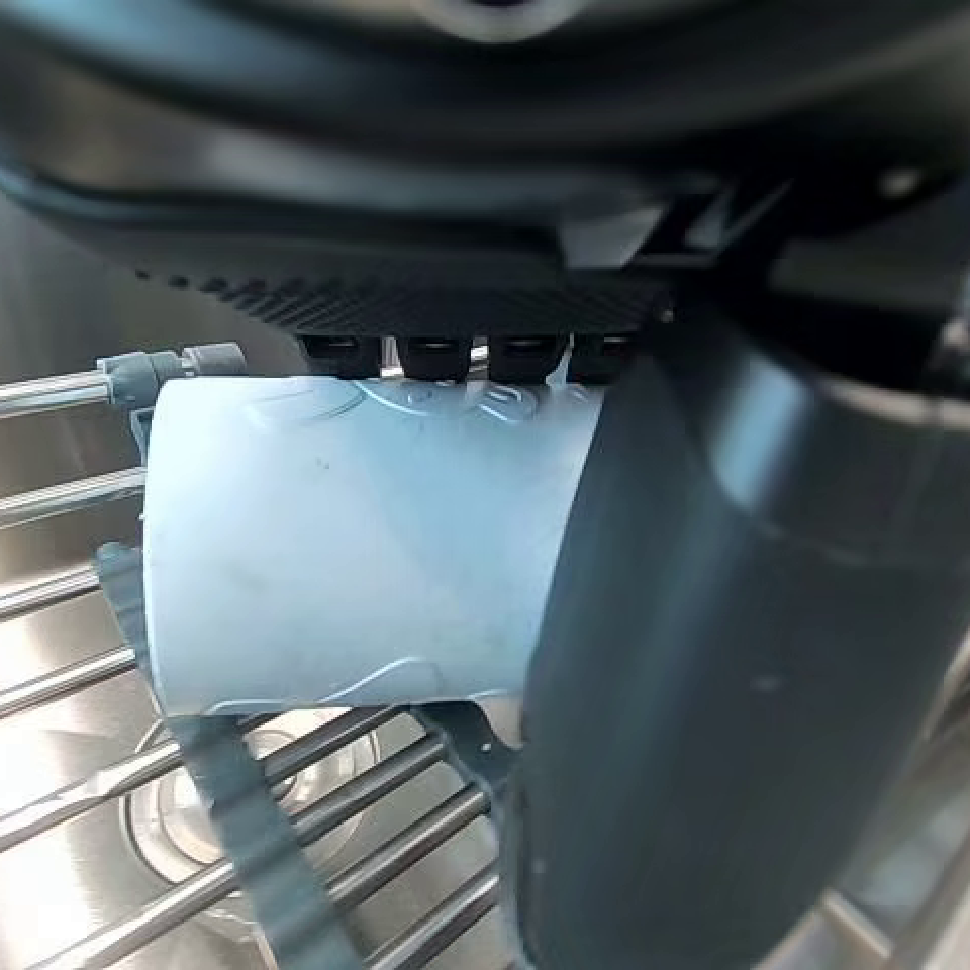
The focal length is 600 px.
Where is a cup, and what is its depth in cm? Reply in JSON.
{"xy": [356, 548], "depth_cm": 7.9}
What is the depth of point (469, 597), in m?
0.08
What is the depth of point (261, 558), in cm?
7.6
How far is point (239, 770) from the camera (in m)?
0.09
